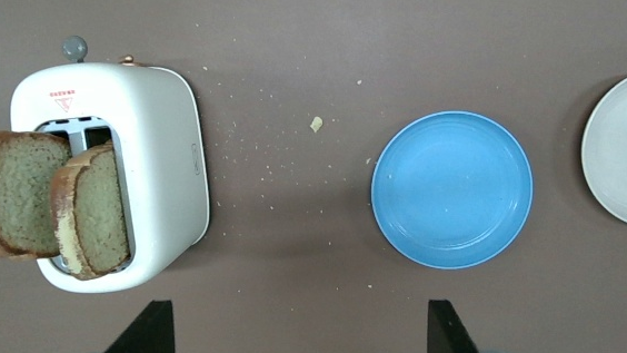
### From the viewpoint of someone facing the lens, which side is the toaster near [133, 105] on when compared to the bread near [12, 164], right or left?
Left.

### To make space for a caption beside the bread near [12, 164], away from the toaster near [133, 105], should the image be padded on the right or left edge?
Left.

